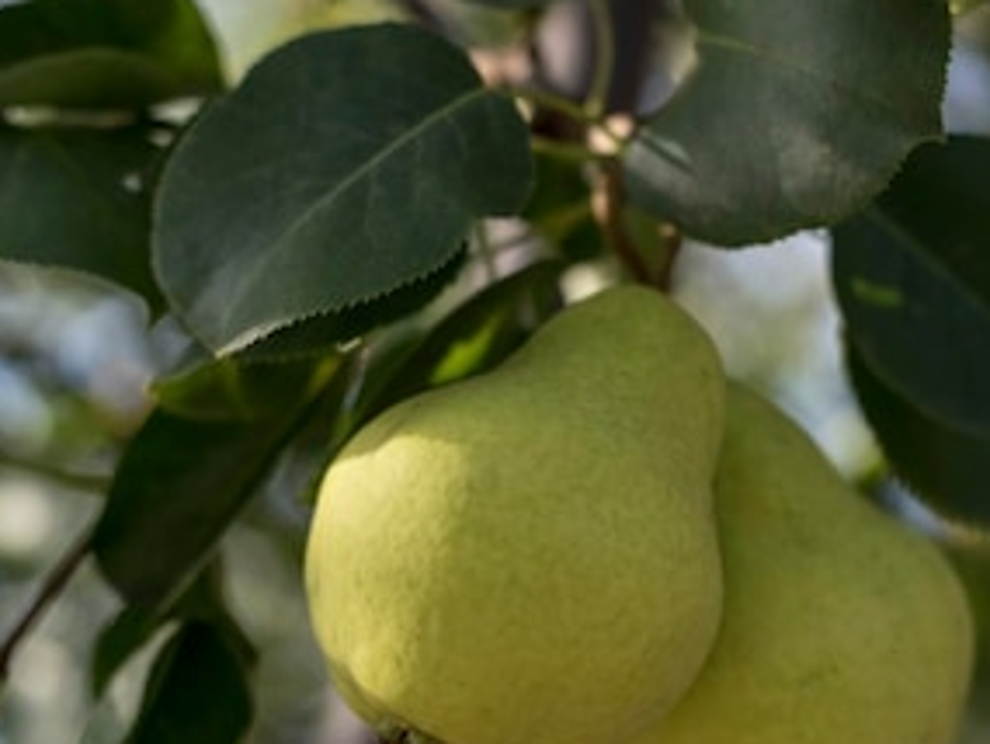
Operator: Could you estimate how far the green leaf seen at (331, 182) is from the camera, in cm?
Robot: 67.4
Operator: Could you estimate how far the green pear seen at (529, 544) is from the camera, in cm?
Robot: 64.1
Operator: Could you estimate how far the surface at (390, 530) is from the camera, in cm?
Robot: 64.3
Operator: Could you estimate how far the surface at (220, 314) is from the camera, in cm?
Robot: 66.1
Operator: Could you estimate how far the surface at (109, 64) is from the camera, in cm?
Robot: 74.9
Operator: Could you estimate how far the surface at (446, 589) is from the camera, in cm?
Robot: 63.9
